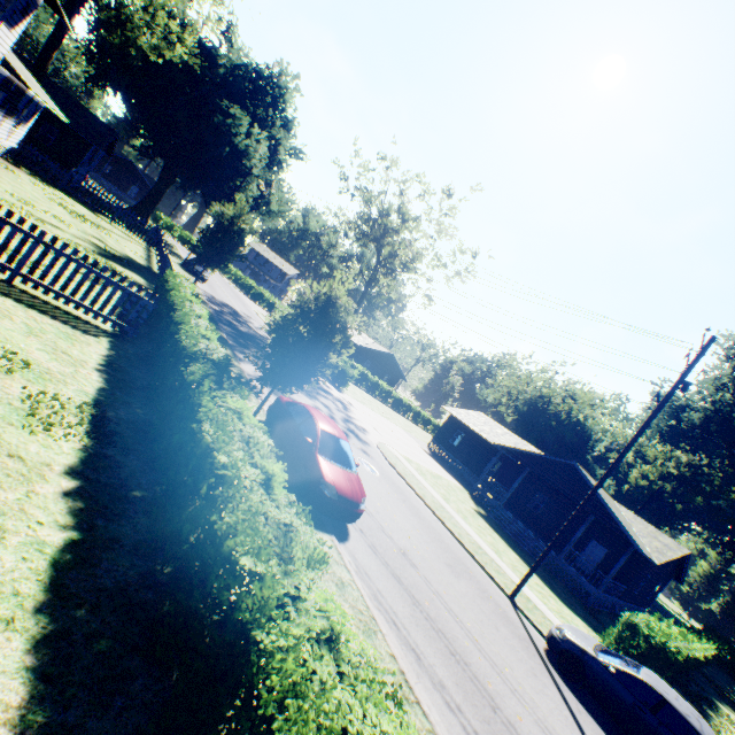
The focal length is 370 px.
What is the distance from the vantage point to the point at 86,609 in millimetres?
3961

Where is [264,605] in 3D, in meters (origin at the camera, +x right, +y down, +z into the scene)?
(-0.91, 2.11, 3.25)

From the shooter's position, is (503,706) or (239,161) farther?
(239,161)

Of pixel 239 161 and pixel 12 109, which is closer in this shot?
pixel 12 109

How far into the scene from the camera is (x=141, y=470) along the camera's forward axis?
6.48 metres

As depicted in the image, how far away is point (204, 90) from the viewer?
4056 centimetres

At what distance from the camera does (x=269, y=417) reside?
12023mm

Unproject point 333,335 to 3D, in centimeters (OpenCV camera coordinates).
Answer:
(-107, -100, 1164)

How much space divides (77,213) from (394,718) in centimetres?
3162

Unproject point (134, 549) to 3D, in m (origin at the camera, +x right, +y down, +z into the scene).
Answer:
(-3.16, 2.47, 4.99)

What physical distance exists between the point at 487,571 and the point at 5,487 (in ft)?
49.0

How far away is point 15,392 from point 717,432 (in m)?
53.8

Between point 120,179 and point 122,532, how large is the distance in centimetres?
8678

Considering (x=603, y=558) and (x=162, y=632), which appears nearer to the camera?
(x=162, y=632)

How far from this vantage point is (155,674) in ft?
12.6

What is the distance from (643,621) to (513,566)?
18.3ft

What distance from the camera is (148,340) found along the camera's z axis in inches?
486

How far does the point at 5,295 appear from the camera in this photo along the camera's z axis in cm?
867

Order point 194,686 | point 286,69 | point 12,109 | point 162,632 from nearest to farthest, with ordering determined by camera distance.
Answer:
point 194,686
point 162,632
point 12,109
point 286,69

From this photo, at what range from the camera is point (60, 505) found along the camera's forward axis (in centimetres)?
483

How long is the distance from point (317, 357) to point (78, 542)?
7.23 metres

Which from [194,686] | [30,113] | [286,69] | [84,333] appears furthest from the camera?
[286,69]

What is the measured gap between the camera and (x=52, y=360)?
301 inches
